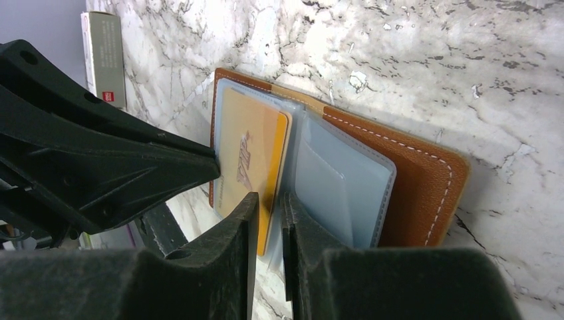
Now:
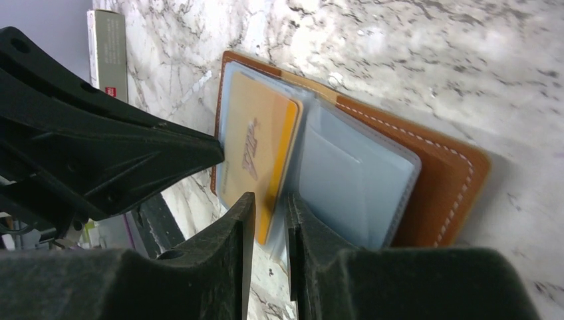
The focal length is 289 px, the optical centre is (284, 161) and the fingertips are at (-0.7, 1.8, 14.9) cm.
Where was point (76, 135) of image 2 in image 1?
[72, 151]
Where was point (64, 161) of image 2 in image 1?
[60, 175]
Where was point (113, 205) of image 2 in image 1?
[108, 219]
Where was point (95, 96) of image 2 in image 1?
[97, 106]
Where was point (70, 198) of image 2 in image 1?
[64, 212]
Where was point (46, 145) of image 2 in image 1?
[43, 160]
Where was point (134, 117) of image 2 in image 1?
[133, 127]
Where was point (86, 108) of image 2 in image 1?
[85, 123]
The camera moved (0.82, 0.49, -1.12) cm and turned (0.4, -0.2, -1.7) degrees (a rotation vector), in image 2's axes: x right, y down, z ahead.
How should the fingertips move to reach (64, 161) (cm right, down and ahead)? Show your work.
In image 1: (60, 175)
Lens distortion: small
Corrected for the turn = (60, 175) rotated by (-0.4, 0.2, 1.7) degrees = (61, 170)
Disparity in y = 170 - 161 = 9 px, too small to triangulate
Estimated depth ≈ 15.1 cm
Right of the camera = (x - centre x) * depth / focal length = (64 - 284) * 15.1 / 289 = -11.5 cm
Down from the camera = (y - centre y) * depth / focal length = (161 - 161) * 15.1 / 289 = 0.0 cm
From the fingertips = (right, down, depth) - fingertips = (-11.5, 0.0, 15.1) - (-0.7, 1.8, 14.9) = (-10.8, -1.8, 0.2) cm
Between the fingers? no
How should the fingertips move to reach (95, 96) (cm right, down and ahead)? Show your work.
In image 1: (97, 106)
Lens distortion: small
Corrected for the turn = (97, 106) rotated by (-0.4, 0.2, 1.7) degrees = (100, 103)
Disparity in y = 103 - 96 = 7 px, too small to triangulate
Estimated depth ≈ 15.7 cm
Right of the camera = (x - centre x) * depth / focal length = (95 - 284) * 15.7 / 289 = -10.3 cm
Down from the camera = (y - centre y) * depth / focal length = (96 - 161) * 15.7 / 289 = -3.5 cm
From the fingertips = (right, down, depth) - fingertips = (-10.3, -3.5, 15.7) - (-0.7, 1.8, 14.9) = (-9.6, -5.3, 0.8) cm
Between the fingers? no
